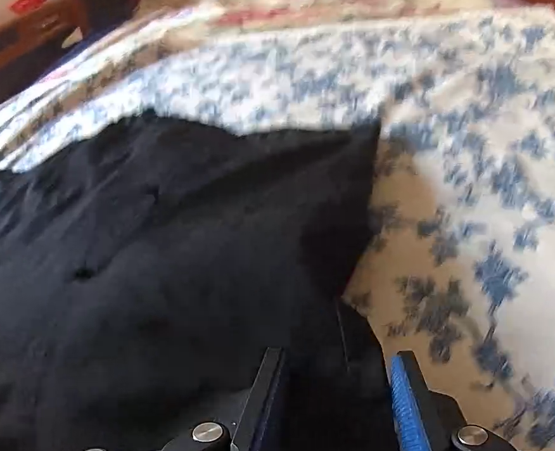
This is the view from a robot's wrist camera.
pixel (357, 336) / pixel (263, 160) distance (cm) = 14.7
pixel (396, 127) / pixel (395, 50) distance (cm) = 25.2
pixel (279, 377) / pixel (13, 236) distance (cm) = 26.5
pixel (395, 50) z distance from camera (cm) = 52.1
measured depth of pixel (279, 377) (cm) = 9.7
